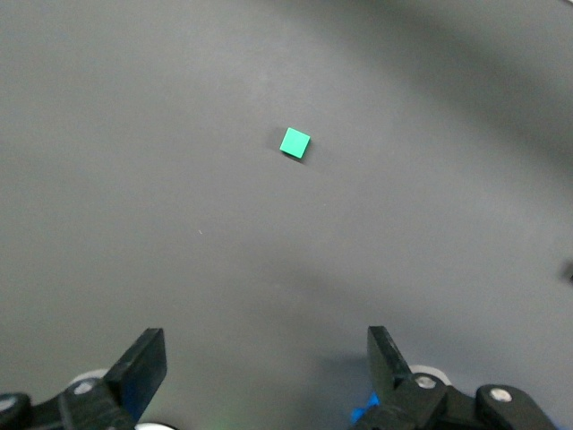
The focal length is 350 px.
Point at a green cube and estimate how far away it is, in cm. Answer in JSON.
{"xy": [295, 142], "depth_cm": 53.0}
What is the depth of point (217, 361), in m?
0.63
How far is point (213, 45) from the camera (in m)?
0.53
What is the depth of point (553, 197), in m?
0.55
